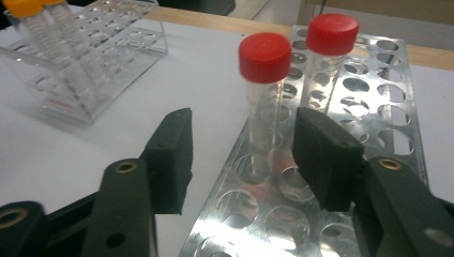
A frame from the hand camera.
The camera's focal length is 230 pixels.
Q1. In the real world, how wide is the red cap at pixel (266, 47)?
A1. From the image, the width of the red cap at pixel (266, 47) is estimated at 0.019 metres.

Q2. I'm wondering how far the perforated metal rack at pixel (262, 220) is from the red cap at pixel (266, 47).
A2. The 3D distance between the red cap at pixel (266, 47) and the perforated metal rack at pixel (262, 220) comes to 0.075 metres.

